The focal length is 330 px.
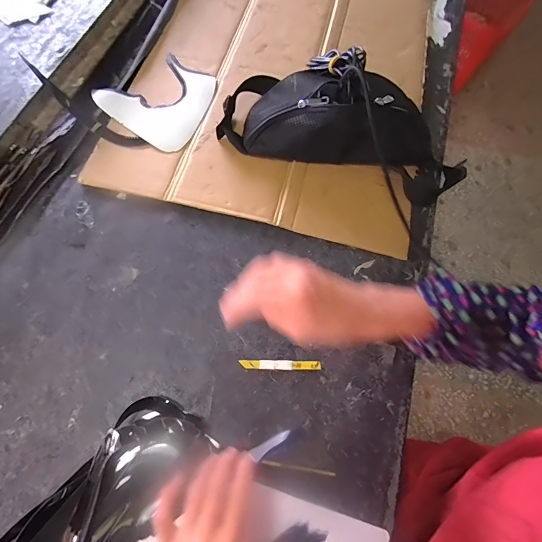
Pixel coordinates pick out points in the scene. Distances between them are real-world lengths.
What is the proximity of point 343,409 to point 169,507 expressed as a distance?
203mm

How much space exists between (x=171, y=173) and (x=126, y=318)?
8.54 inches

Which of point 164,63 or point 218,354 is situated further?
point 164,63

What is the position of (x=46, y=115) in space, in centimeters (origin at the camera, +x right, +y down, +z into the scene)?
(-32.8, -22.8, 48.3)

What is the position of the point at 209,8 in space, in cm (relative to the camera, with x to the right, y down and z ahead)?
(-12.2, -52.0, 65.4)

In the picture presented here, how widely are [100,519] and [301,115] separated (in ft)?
1.668

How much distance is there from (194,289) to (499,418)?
3.907 ft

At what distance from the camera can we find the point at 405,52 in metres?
0.599

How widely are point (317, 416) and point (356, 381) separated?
0.207ft

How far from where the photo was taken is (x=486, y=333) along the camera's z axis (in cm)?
32.5

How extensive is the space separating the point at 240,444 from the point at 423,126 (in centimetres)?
51.3

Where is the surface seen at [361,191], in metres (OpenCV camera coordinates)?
(0.134, -0.117, 0.487)

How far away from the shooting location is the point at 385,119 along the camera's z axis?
44.1cm

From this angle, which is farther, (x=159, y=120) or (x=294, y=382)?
(x=159, y=120)

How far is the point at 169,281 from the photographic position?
0.428m

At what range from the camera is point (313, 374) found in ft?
1.296

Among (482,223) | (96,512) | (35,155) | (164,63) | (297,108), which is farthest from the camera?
(482,223)

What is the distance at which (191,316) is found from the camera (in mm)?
414

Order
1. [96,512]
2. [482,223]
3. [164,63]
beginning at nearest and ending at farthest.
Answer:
[96,512]
[164,63]
[482,223]

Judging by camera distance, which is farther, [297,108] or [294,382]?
[297,108]

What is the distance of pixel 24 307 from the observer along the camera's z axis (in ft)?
1.371

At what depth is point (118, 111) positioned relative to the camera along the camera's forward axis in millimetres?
526

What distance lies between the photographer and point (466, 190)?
58.74 inches
